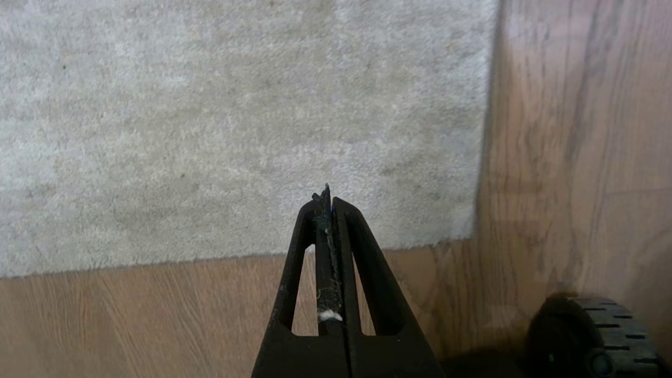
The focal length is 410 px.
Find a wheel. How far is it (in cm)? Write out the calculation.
Position in the image: (587, 338)
Edges: (527, 338), (646, 337)
Apparent size = √((646 − 527)² + (338 − 337)²) = 119 px
Actual size ≈ 13.6 cm
Distance from the camera = focal length × actual size ÷ apparent size = 410 × 13.6 ÷ 119 = 46.9 cm
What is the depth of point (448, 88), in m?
0.418
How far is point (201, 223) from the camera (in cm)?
49.2
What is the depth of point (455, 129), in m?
0.433
